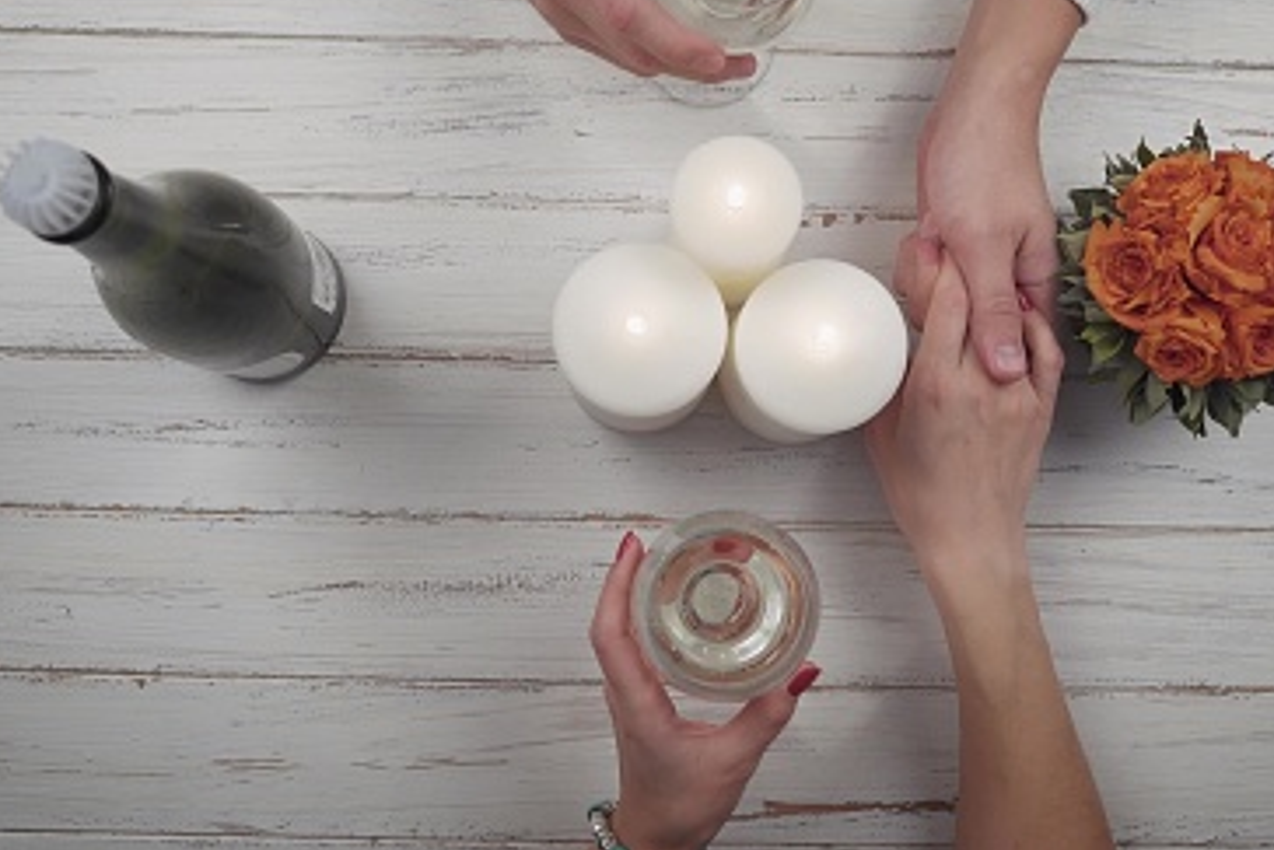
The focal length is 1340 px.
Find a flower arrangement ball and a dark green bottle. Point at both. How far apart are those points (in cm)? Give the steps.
Flower arrangement ball: pixel (1198, 281), depth ≈ 62.0 cm
Dark green bottle: pixel (187, 260), depth ≈ 59.8 cm
Gap in the image plane ≈ 46.0 cm
Depth gap = 62.0 - 59.8 = 2.2 cm
Straight-line distance = sqrt(gap in the image plane^2 + depth gap^2) = sqrt(46.0^2 + 2.2^2) = 46.1 cm
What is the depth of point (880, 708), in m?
0.762
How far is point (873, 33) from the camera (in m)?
0.798
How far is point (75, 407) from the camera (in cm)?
75.5
